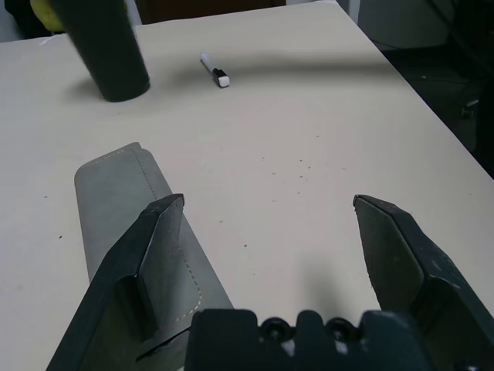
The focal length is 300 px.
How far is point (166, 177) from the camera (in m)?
0.25
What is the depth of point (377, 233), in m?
0.10
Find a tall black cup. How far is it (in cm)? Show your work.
Pixel: (96, 25)
Edges: (80, 56), (131, 27)
Size in the image = sqrt((131 - 80)^2 + (56 - 27)^2) = 59 px
True size ≈ 6.4 cm
Distance = focal length * true size / size in the image = 300 * 6.4 / 59 = 32.5 cm
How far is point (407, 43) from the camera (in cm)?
214.2
